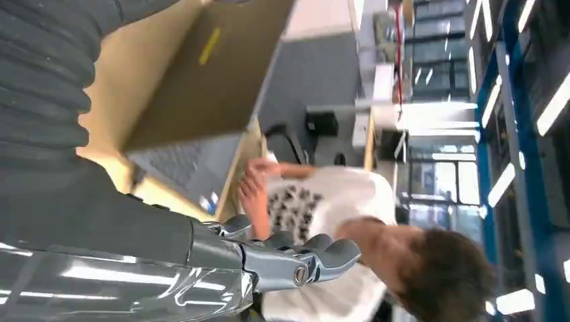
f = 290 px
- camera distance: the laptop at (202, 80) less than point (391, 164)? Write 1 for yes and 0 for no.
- 1
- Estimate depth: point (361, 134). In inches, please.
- 113.9 inches.
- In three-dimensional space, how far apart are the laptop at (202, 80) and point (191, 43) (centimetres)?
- Looks like 15.8 centimetres.
